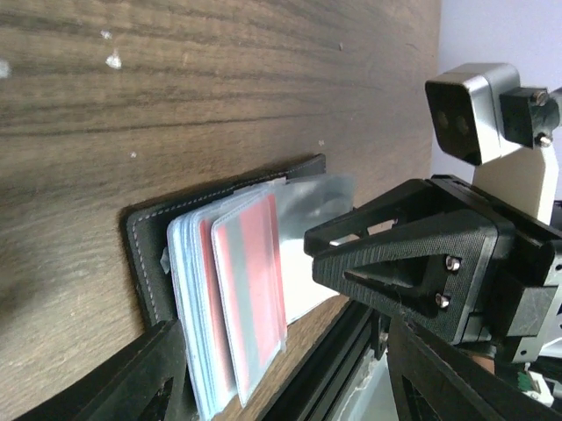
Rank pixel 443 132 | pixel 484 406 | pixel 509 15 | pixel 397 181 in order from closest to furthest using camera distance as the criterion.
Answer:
pixel 484 406, pixel 443 132, pixel 397 181, pixel 509 15

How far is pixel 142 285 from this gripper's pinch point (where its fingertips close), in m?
0.061

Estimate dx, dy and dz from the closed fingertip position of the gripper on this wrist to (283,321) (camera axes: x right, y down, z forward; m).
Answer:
(-0.001, 0.028, 0.104)

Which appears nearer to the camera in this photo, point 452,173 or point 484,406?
point 484,406

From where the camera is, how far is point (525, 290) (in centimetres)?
14.2

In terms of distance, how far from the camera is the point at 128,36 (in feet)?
0.376

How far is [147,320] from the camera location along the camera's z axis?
129 millimetres

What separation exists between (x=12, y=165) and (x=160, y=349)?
0.064m

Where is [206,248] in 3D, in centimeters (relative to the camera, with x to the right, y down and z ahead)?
(-3.1, 1.4, 13.8)

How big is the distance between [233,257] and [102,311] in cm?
5.3

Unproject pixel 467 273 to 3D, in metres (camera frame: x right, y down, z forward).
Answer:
(0.083, 0.027, 0.155)

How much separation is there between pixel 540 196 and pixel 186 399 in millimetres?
181

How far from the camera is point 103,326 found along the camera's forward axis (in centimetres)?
11.8

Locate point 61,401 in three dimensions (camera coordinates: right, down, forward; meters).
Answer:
(-0.036, 0.030, 0.055)

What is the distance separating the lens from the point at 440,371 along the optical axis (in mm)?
63

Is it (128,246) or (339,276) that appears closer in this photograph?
(128,246)

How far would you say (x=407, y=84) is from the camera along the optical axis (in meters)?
0.442

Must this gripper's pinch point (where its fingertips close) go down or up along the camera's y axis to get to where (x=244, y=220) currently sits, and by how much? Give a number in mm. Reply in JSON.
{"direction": "up", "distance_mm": 32}

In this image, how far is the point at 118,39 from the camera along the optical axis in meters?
0.112

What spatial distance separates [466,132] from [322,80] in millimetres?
112

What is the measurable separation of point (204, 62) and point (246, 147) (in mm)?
45

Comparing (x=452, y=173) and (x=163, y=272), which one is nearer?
(x=163, y=272)

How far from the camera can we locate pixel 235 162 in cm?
16.9

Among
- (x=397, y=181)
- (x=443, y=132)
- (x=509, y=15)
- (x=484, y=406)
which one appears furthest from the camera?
(x=509, y=15)

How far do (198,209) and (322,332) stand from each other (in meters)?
0.206

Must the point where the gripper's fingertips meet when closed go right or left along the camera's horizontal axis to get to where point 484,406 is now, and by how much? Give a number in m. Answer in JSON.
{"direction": "right", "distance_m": 0.030}

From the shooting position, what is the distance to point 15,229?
93mm
